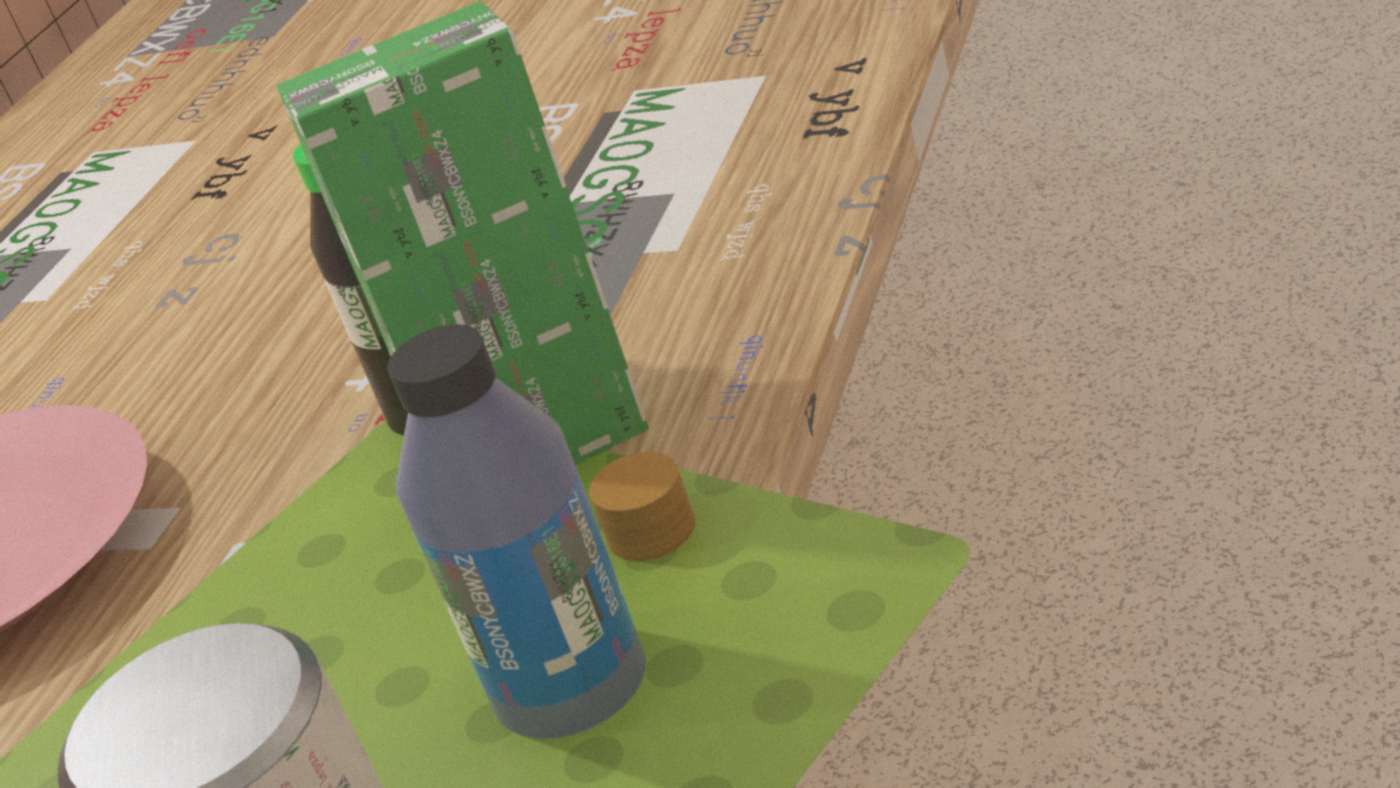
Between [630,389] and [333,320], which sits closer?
[630,389]

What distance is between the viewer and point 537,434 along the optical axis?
22.66 inches

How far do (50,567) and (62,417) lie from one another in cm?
9.1

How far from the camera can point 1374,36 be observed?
6.981 feet

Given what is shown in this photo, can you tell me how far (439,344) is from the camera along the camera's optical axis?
568 mm

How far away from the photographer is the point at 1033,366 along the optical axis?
5.853 feet

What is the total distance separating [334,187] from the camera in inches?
25.68

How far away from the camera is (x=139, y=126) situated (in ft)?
3.82

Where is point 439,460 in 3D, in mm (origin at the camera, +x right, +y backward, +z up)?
(-78, -565, -20)

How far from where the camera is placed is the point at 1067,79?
2.23 m

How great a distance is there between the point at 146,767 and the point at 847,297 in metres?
0.40

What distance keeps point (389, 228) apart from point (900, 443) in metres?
1.12

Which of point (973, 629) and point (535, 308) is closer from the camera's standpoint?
point (535, 308)

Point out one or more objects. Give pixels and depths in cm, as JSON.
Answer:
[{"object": "box", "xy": [466, 214], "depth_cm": 67.6}]

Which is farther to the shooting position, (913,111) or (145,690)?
(913,111)

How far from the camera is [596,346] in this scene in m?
0.72

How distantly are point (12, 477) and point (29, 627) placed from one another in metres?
0.11

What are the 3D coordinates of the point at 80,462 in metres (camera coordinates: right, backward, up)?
(-0.272, -0.823, -0.030)
